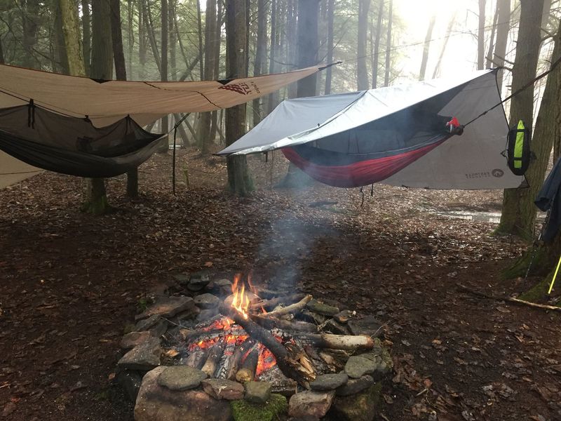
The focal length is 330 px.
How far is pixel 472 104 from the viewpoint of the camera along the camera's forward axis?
144 inches

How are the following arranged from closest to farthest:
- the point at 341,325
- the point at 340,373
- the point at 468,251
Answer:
1. the point at 340,373
2. the point at 341,325
3. the point at 468,251

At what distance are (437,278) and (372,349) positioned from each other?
1.38 metres

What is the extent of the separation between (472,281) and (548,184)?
1030 mm

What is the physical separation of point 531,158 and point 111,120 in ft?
15.6

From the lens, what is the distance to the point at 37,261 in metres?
2.96

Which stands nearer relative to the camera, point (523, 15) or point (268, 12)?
point (523, 15)

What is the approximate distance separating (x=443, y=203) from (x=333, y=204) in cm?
265

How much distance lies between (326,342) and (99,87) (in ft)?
9.21

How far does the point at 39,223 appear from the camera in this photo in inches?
145

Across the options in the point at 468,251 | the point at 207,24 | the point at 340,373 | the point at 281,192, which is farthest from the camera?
the point at 207,24

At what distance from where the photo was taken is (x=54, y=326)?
2293 millimetres

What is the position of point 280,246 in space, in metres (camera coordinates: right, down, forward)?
(0.00, 0.41, 3.80)

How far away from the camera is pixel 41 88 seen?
287cm

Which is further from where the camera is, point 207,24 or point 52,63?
point 207,24

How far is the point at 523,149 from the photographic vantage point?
3145 millimetres

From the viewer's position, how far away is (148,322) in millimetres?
2174

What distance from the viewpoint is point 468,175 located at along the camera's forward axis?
12.8 ft

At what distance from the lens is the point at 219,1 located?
980 centimetres

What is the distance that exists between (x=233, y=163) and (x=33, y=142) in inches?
113

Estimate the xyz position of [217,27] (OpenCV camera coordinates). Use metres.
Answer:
(-1.85, -5.33, 9.71)

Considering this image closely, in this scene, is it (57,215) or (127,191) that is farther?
(127,191)

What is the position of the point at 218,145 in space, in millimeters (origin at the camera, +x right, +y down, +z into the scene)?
(-2039, -2131, 10930)
